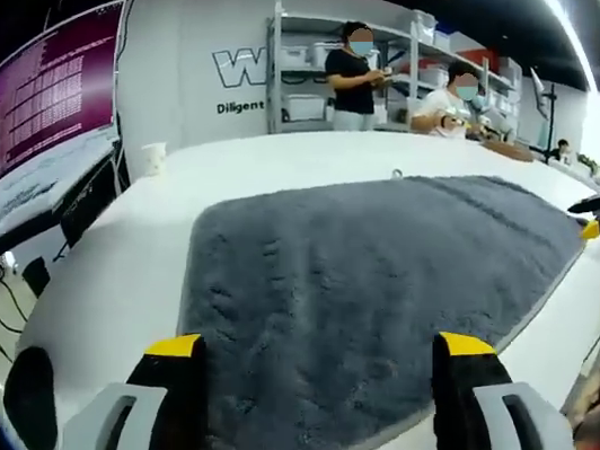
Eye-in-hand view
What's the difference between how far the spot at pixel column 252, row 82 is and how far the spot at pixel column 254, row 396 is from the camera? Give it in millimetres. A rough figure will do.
Approximately 2197 mm

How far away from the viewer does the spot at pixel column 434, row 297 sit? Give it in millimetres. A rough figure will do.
Approximately 162 mm

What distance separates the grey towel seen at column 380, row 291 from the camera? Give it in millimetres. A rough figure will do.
Approximately 175 mm

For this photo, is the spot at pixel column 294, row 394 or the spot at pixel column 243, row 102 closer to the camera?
The spot at pixel column 294, row 394

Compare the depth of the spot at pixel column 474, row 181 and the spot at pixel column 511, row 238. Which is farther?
The spot at pixel column 474, row 181

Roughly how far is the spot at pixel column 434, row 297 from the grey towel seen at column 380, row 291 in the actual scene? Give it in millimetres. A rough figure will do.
Approximately 46 mm

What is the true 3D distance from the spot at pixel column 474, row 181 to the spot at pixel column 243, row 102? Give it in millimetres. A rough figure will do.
Approximately 2546 mm

